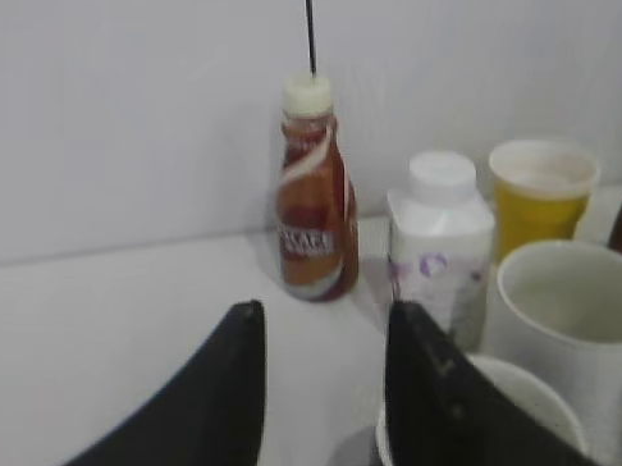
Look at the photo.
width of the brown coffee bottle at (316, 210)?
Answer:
50 mm
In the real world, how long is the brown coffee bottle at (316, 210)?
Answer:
157 mm
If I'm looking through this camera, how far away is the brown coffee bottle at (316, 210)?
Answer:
413 mm
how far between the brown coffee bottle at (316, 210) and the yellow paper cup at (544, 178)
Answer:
167 mm
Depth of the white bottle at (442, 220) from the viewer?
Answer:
360 mm
